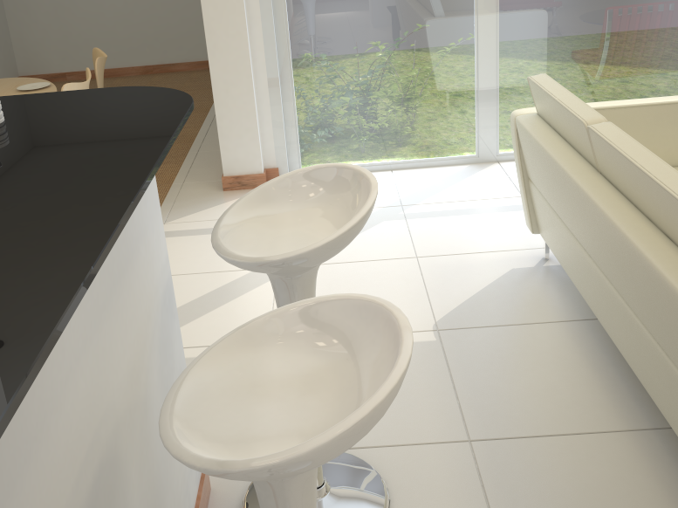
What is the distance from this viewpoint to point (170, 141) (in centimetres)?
173

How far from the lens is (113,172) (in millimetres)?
1547

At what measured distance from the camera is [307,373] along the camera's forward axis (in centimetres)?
143

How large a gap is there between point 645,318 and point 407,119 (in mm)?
2907

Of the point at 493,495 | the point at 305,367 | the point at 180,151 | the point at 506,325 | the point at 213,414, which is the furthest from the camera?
the point at 180,151

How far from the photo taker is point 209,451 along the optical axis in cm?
124

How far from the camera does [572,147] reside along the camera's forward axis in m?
2.93

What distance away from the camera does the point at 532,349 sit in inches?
121

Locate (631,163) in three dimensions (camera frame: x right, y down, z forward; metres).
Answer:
(0.85, -0.26, 2.27)

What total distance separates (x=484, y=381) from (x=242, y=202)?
4.15ft

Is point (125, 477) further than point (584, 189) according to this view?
No

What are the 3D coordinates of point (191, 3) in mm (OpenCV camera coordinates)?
(-1659, -2810, 8447)

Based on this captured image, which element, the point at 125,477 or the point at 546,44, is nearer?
the point at 125,477

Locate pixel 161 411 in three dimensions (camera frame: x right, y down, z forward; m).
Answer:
(-0.31, 0.27, 1.34)

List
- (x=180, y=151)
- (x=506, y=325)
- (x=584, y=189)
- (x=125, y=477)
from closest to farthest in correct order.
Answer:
(x=125, y=477), (x=584, y=189), (x=506, y=325), (x=180, y=151)

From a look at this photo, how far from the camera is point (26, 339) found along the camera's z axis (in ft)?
3.15

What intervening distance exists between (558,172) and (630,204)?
470 mm

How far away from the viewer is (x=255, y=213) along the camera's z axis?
2.13 metres

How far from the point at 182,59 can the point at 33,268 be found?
8005 millimetres

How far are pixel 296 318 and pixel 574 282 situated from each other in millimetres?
1937

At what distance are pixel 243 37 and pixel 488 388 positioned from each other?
8.85 feet

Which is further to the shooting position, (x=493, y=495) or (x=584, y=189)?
(x=584, y=189)

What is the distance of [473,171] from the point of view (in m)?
4.95
